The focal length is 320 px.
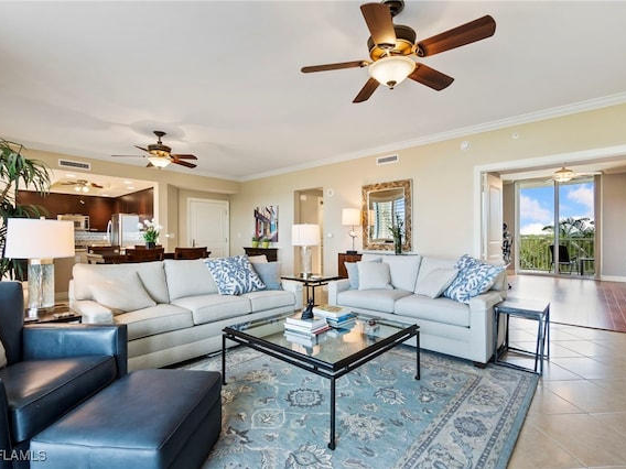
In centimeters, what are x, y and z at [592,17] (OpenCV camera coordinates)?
(197, -154, 217)

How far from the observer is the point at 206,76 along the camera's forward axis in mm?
3060

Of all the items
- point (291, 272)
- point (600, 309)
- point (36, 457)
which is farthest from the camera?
point (291, 272)

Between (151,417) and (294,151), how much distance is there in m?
5.01

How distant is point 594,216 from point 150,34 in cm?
975

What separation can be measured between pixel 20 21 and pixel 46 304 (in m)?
2.06

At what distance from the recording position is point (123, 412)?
1.39 metres

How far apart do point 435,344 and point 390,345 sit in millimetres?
1037

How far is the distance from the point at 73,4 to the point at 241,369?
2905 mm

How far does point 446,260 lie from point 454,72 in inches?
79.9

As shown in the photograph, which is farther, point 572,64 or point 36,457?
point 572,64

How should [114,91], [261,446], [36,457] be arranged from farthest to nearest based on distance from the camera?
1. [114,91]
2. [261,446]
3. [36,457]

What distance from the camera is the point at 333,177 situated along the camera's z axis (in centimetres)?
631

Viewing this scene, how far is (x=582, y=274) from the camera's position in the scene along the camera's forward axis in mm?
7826

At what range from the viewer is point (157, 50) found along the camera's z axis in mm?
2627

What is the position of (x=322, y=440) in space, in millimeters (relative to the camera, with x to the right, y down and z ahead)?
(55, 1170, 1789)

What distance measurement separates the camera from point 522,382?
2.45m

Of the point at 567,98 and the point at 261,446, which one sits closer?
the point at 261,446

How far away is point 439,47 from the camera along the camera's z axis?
2.04 meters

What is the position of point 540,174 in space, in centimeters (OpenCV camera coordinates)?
(545, -144, 739)

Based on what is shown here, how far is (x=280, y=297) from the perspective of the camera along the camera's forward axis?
11.8 feet

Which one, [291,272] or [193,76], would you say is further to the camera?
[291,272]

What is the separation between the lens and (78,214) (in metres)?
9.02
